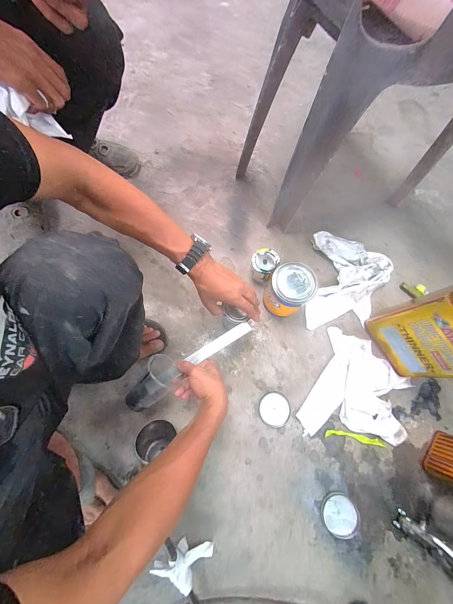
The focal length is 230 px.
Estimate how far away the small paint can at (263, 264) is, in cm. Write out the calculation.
Edge pixels: (262, 248), (262, 284)
Physical size ≈ 10.2 cm
Apparent size = 284 - 248 = 36 px
Depth = focal length * physical size / apparent size = 230 * 10.2 / 36 = 65.2 cm
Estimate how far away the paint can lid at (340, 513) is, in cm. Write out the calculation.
Edge pixels: (338, 492), (338, 539)
Physical size ≈ 10.3 cm
Apparent size = 539 - 492 = 47 px
Depth = focal length * physical size / apparent size = 230 * 10.3 / 47 = 50.4 cm
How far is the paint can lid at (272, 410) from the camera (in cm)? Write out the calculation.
Edge pixels: (274, 392), (274, 428)
Physical size ≈ 8.8 cm
Apparent size = 428 - 392 = 36 px
Depth = focal length * physical size / apparent size = 230 * 8.8 / 36 = 56.2 cm
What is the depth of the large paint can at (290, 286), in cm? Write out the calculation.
Edge pixels: (264, 291), (317, 290)
Physical size ≈ 13.6 cm
Apparent size = sqrt((317 - 264)^2 + (291 - 290)^2) = 53 px
Depth = focal length * physical size / apparent size = 230 * 13.6 / 53 = 59.0 cm
